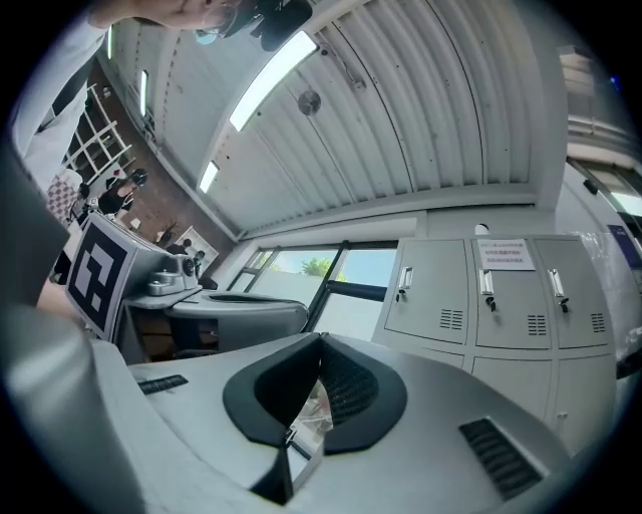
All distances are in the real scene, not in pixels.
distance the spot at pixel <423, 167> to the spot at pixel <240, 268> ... 3.91 m.
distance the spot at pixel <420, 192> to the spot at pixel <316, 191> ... 1.31 m.
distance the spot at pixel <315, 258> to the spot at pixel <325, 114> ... 1.84 m.
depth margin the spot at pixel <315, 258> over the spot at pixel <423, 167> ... 1.17 m.
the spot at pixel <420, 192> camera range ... 1.34 m.
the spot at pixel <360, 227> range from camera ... 1.76 m.
